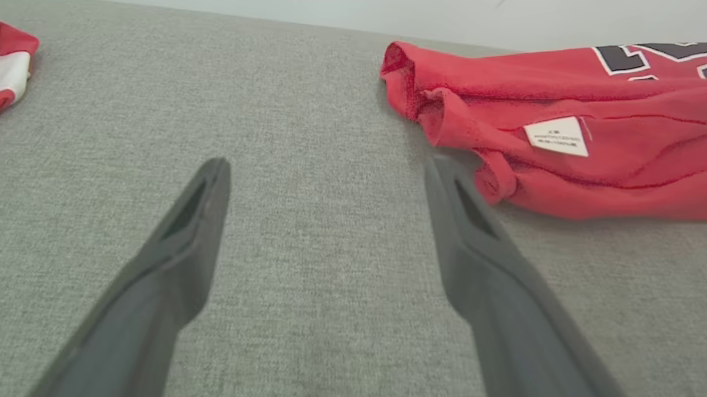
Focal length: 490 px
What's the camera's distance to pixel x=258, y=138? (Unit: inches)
Around 10.2 inches.
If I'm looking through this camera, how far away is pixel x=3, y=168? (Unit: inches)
Close to 8.4 inches.
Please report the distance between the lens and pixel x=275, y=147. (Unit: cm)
Pixel x=275, y=147 sits about 25.5 centimeters away.
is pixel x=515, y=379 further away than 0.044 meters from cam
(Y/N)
Y.
